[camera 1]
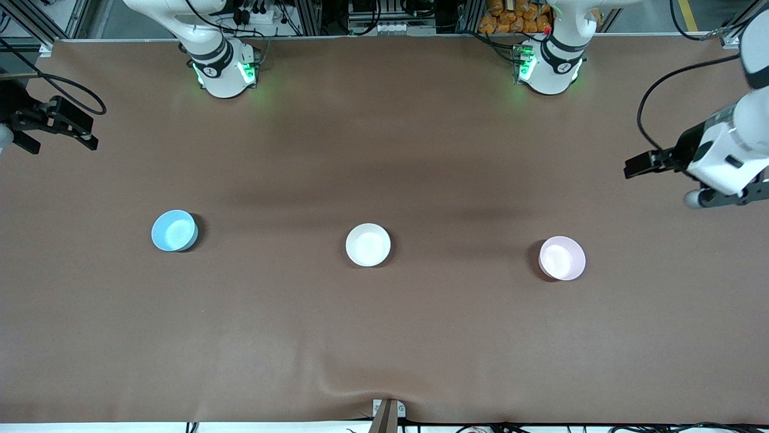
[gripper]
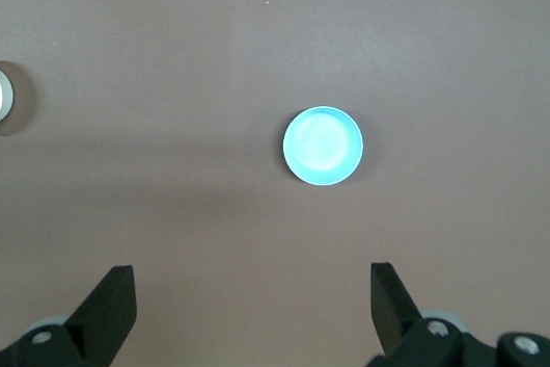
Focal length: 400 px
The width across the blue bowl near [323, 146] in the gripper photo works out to 5 in.
